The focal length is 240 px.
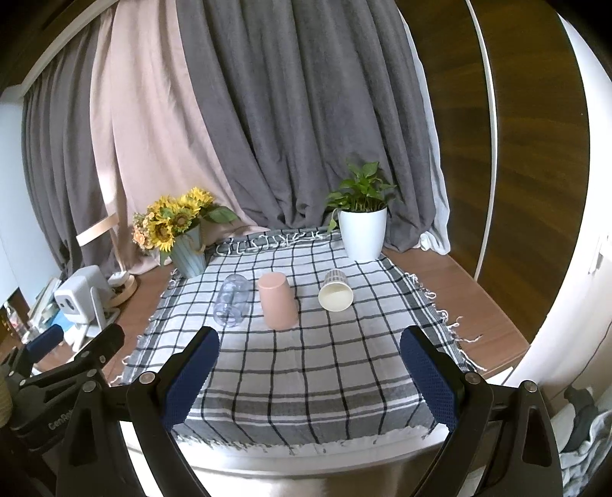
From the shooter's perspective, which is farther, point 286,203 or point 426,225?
point 286,203

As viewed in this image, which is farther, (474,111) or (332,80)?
(332,80)

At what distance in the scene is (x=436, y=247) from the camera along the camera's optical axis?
2.181 feet

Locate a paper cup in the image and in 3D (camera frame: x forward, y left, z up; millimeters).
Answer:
[336,291], at (494, -56, -61)

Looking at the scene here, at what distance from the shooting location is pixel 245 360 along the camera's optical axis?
411 millimetres

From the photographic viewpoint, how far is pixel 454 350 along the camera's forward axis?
1.162 feet

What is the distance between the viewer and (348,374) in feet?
1.183

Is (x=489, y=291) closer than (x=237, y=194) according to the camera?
Yes

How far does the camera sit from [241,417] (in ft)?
1.004

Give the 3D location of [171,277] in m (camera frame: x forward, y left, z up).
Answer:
(0.728, 0.483, -0.055)

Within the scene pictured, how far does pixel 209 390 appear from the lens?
13.72 inches

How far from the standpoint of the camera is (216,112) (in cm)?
58.0

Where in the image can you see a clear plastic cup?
(231,301)

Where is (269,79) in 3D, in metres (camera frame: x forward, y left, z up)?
(0.560, 0.125, 0.567)

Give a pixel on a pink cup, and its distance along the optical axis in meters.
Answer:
(276, 300), 0.450 meters

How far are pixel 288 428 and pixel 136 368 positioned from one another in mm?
369

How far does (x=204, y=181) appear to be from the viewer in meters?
0.695

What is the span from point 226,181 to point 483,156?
31.38 inches

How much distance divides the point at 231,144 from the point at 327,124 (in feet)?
0.998

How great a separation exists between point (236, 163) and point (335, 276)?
18.89 inches
